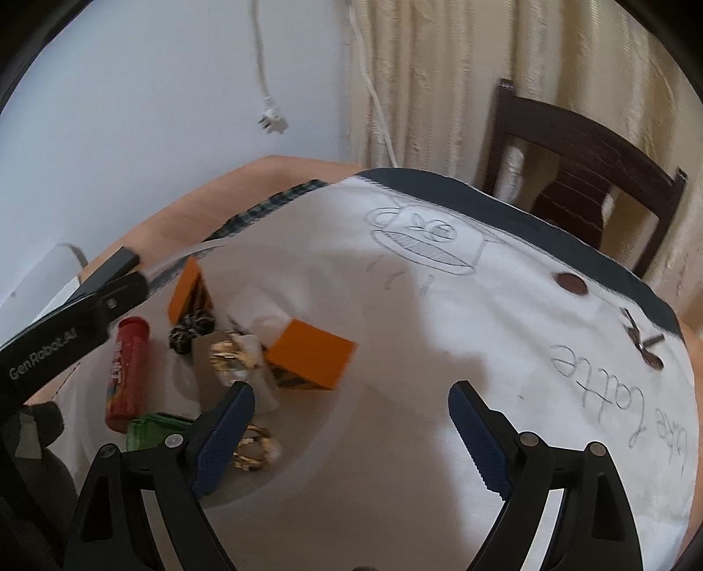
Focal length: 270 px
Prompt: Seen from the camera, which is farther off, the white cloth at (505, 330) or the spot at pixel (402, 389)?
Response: The white cloth at (505, 330)

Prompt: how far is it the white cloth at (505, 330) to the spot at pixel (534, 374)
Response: 4.4 cm

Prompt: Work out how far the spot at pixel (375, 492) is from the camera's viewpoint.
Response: 12.5 cm

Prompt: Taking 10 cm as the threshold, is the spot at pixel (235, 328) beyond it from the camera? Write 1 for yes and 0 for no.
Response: 1

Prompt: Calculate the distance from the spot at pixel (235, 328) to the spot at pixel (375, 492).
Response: 15.5 cm

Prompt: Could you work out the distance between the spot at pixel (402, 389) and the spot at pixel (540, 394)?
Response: 10.7 cm

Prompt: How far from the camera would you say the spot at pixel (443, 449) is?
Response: 14.0 cm

